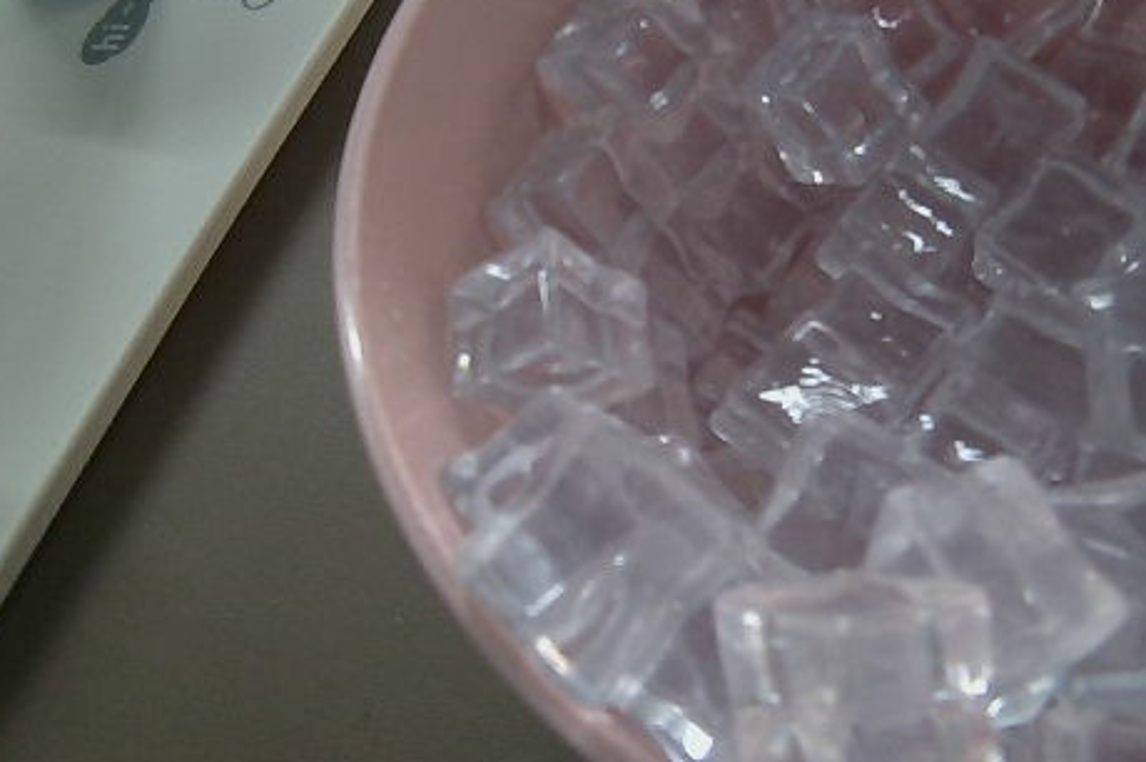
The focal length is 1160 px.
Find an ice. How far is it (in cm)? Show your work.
Location: (855, 673)
Opposite edges: (739, 747), (983, 715)
Span in the image = √((983 − 739)² + (747 − 715)²) = 246 px
Actual span ≈ 2.8 cm
Depth = focal length × actual span / span in the image = 1160 × 2.8 / 246 = 13.2 cm
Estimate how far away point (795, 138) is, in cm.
22.9
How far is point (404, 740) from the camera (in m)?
0.219
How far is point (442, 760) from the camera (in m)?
0.216
